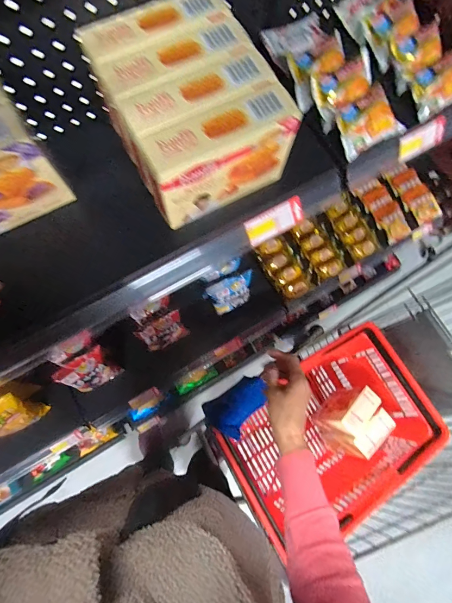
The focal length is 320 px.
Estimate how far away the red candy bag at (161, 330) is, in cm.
89.3
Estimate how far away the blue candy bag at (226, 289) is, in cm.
91.9
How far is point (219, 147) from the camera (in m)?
0.363
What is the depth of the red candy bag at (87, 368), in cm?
85.4
